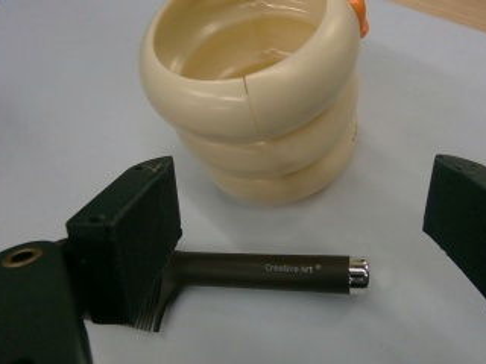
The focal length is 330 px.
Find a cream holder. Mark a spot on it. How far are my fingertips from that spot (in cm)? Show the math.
Where the fingertips would meet: at (305, 201), depth ≈ 11.2 cm
Cream holder: at (249, 79), depth ≈ 12.4 cm
Forward = object depth - fingertip depth = 12.4 - 11.2 = 1.2 cm
Right of the fingertips ≈ -2.0 cm
Down from the fingertips ≈ -4.5 cm
Total distance = √(forward² + right² + down²) = √(1.2² + (-2.0)² + (-4.5)²) = 5.1 cm
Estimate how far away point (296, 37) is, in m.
0.18
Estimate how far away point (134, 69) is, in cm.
29.7
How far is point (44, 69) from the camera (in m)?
0.32
